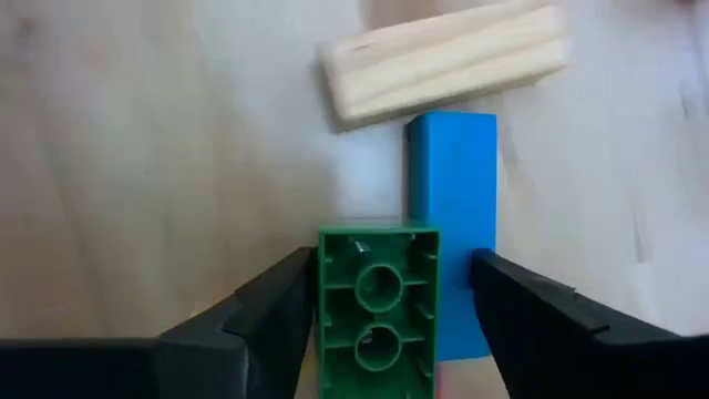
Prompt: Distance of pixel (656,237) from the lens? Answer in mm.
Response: roughly 135 mm

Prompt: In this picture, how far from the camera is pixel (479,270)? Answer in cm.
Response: roughly 9.7 cm

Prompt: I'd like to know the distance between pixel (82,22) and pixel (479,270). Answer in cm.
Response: roughly 13.6 cm

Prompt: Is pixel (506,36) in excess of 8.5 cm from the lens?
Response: yep

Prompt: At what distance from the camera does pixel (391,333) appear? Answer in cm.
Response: roughly 9.5 cm

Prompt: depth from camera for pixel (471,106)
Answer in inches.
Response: roughly 4.8 in

